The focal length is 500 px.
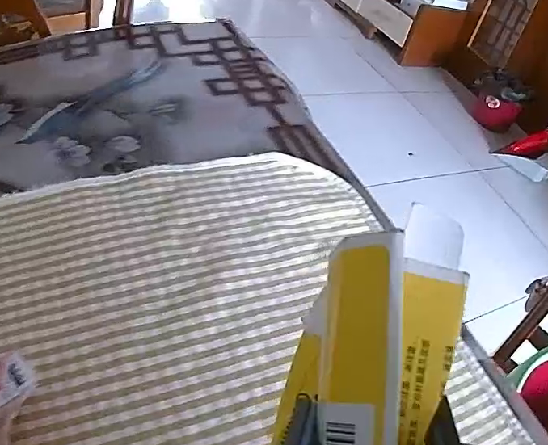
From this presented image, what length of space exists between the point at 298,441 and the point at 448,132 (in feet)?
7.074

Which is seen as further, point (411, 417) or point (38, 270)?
point (38, 270)

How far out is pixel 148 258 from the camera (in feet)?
1.155

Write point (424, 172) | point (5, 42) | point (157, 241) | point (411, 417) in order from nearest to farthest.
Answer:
point (411, 417), point (157, 241), point (5, 42), point (424, 172)

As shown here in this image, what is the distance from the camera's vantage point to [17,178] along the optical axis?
394 mm

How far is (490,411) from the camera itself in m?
0.298

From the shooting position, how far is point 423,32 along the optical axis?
2.397 metres

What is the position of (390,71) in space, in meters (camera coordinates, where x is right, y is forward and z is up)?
(0.562, 2.401, 0.778)

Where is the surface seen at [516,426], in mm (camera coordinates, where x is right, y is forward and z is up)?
(162, 289, -139)

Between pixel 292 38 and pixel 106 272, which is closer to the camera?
pixel 106 272

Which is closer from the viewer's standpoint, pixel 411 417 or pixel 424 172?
pixel 411 417

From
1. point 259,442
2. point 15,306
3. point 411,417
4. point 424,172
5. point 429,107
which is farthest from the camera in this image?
point 429,107

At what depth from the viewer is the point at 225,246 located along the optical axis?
1.220 ft

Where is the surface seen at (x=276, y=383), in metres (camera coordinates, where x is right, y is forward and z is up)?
(0.000, 0.298, -0.099)

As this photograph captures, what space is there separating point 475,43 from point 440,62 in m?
0.236

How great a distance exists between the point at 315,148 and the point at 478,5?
2.357 meters

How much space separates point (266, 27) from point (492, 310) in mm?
1890

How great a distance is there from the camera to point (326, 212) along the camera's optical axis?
1.359 feet

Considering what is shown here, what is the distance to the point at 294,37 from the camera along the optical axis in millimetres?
2504

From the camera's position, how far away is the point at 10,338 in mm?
288

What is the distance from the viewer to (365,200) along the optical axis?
449 millimetres

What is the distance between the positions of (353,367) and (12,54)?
62.2cm

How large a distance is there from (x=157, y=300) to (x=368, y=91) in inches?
80.64
